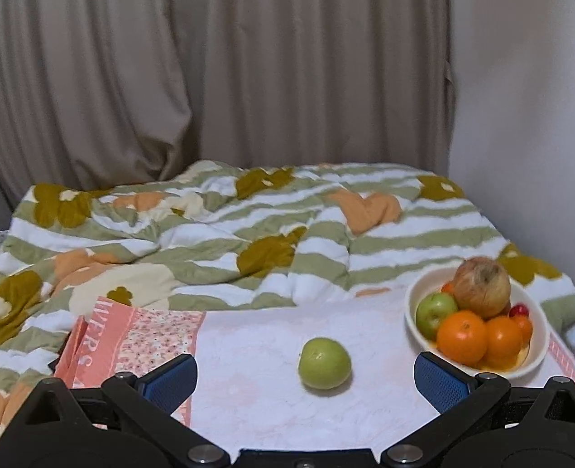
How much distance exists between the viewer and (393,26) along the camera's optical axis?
119.7 cm

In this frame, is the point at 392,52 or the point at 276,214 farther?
the point at 392,52

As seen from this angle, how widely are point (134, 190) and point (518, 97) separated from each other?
4.676ft

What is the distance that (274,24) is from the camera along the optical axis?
1166 millimetres

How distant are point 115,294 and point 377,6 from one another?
138.9cm

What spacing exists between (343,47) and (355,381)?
129.9 cm

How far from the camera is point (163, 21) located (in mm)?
1010

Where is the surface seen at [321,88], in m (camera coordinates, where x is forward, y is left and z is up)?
(1.307, -0.132, 0.604)

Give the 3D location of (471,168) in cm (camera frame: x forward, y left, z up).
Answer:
(120.8, -73.4, 28.8)

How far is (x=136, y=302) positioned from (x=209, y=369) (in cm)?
44.7

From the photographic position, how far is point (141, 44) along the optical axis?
1.043 metres

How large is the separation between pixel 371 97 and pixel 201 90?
70.8cm

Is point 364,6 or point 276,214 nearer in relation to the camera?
point 276,214

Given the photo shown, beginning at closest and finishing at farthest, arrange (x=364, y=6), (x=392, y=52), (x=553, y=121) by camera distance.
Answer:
(x=553, y=121)
(x=364, y=6)
(x=392, y=52)

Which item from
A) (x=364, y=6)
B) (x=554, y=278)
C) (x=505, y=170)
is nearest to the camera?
(x=554, y=278)

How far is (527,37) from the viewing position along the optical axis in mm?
734

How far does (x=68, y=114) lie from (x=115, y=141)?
25.7cm

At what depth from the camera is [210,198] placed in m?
1.124

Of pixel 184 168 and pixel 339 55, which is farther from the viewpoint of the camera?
pixel 184 168

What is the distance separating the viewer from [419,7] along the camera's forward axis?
1119 millimetres

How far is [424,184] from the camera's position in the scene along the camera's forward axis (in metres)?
1.135

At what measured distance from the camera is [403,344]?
1.213 ft

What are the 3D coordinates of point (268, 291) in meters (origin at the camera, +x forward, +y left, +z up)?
(0.683, 0.039, -0.117)
